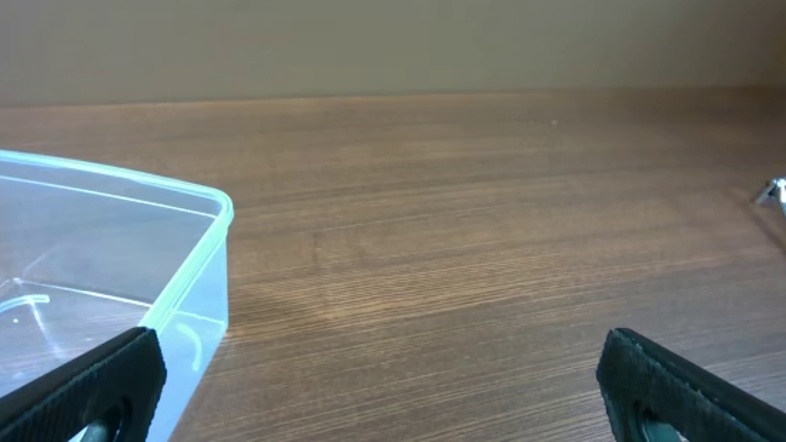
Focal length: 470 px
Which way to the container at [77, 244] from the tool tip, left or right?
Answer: left
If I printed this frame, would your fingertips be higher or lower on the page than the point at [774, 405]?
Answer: higher
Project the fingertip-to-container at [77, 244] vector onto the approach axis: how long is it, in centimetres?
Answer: 17.2
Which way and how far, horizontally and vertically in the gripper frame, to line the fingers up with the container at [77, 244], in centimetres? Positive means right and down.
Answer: -19.3, 8.8
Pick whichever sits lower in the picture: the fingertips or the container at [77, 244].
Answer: the fingertips
